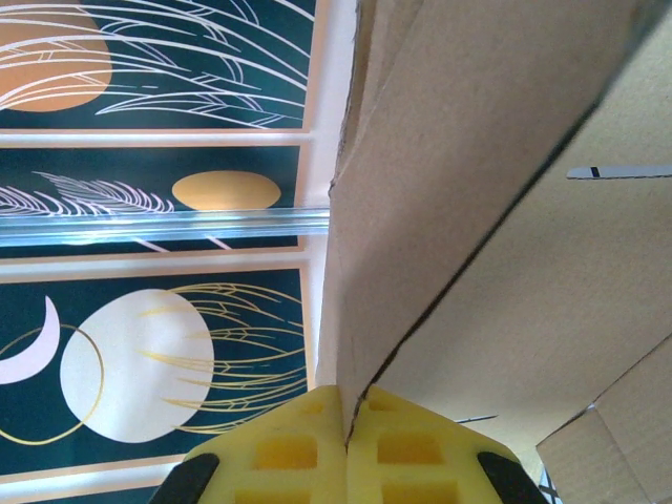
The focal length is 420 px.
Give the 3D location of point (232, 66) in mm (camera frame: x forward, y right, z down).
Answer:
(430, -108, -198)

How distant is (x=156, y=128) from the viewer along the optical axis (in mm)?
517

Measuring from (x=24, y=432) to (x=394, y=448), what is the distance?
0.832 meters

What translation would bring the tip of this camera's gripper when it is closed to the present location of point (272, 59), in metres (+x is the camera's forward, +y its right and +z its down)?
(0.333, -0.067, -0.238)

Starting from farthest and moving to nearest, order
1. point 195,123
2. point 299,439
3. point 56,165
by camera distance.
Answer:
point 56,165
point 195,123
point 299,439

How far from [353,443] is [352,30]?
414 mm

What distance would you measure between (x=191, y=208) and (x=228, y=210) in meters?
0.066

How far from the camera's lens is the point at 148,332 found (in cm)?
73.4

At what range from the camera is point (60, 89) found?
1.435 ft

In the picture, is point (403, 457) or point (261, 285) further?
point (261, 285)

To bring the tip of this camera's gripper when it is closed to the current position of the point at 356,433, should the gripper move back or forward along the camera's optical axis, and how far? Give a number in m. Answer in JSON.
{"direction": "back", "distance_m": 0.025}

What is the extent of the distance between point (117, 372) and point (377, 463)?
77.1 centimetres

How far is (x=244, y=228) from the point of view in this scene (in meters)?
0.788

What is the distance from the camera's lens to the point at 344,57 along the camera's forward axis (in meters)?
0.431

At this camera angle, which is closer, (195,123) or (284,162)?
(195,123)

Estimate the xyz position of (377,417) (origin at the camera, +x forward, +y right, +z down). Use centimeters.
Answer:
(7.5, 0.8, 2.9)

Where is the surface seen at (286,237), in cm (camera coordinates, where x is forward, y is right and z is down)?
(81.5, -9.7, -3.6)

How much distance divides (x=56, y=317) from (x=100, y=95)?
17.91 inches

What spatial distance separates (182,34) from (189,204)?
38.3 cm

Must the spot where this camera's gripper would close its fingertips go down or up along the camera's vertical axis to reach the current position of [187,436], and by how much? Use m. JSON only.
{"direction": "down", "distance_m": 0.269}

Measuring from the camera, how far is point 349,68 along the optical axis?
0.448 meters

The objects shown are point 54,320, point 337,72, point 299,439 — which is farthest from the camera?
point 54,320

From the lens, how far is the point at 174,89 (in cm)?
45.5

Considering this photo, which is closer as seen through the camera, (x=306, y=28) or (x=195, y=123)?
(x=306, y=28)

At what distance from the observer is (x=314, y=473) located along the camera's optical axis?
2.39 inches

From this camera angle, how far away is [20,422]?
2.209ft

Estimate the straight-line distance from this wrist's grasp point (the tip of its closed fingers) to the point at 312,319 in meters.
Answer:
0.689
